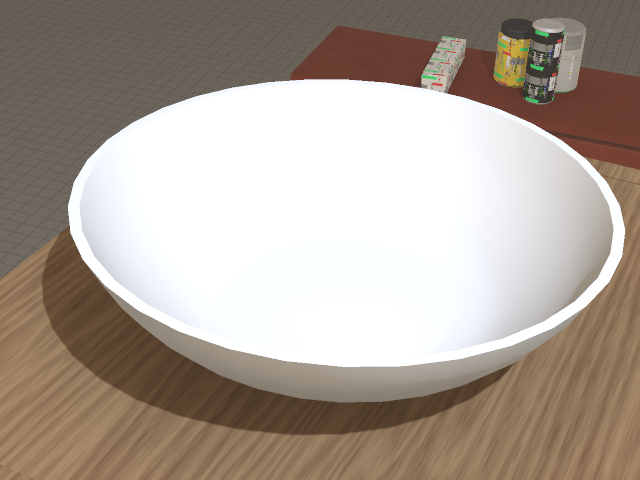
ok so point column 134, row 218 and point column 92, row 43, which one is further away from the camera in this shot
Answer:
Point column 92, row 43
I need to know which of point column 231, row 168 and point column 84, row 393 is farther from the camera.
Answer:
Point column 231, row 168
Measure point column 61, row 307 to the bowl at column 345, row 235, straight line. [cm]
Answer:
9.1 cm
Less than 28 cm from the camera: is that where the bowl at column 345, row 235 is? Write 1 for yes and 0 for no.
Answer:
0
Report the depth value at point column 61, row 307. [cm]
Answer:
32.8 cm
